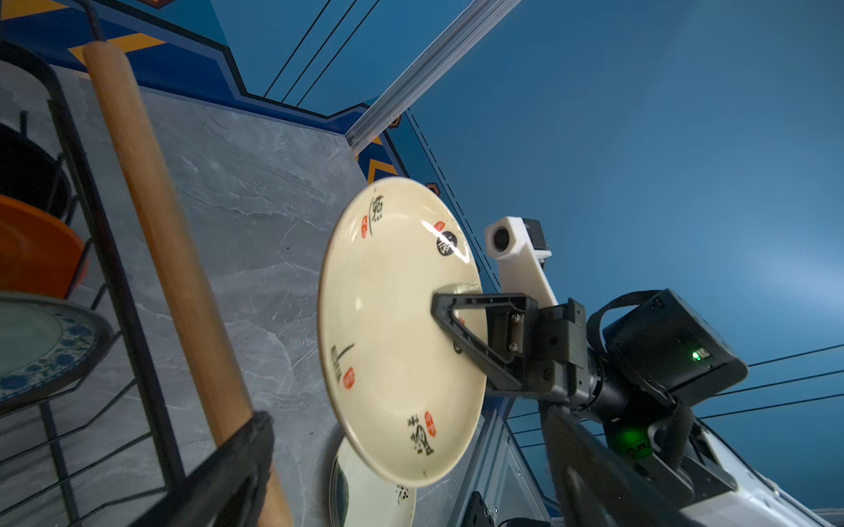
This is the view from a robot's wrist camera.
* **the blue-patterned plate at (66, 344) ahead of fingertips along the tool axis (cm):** 8.8
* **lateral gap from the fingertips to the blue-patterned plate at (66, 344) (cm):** 22.0 left
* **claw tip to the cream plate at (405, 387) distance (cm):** 7.7
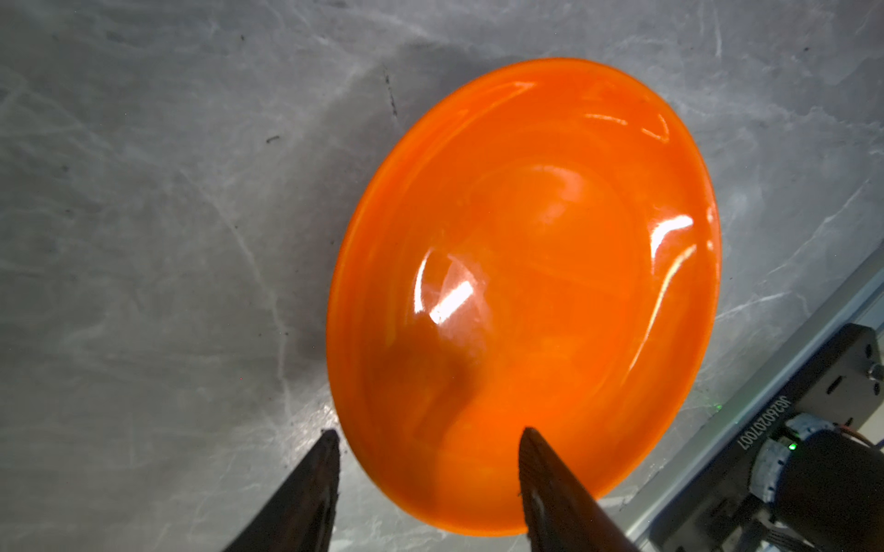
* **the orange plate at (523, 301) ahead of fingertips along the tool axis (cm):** 4.4
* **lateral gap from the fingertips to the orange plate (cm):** 3.8 right
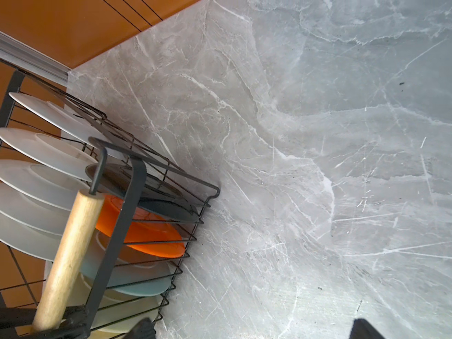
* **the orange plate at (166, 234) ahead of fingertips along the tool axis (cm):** 20.1
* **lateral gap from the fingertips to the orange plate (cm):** 11.9 left
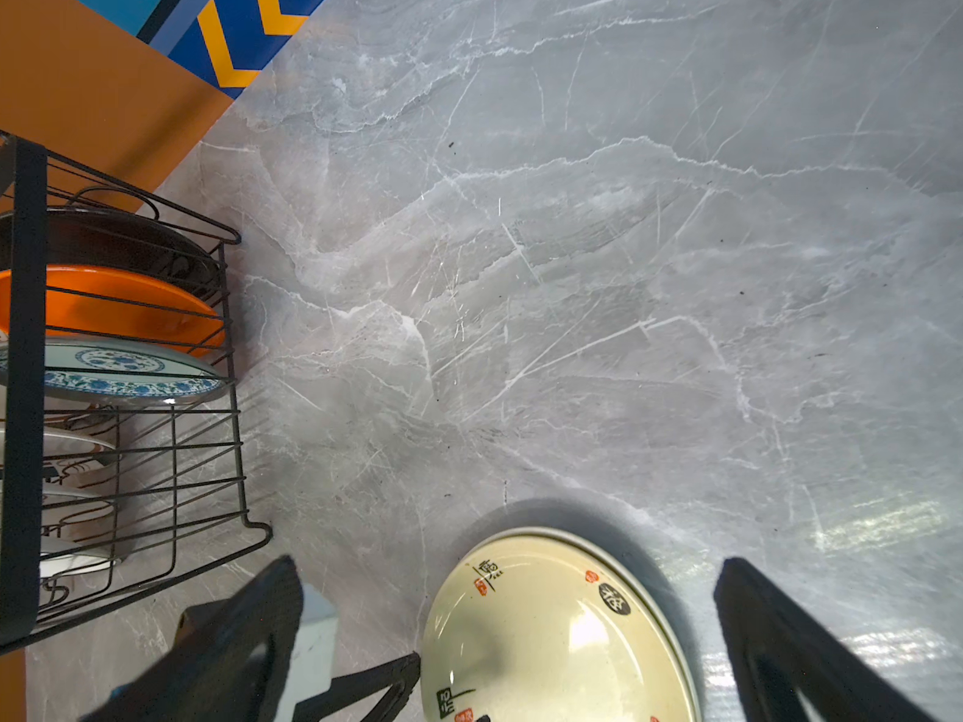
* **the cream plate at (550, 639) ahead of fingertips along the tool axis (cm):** 7.7
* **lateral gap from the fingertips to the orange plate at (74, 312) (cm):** 32.4 left
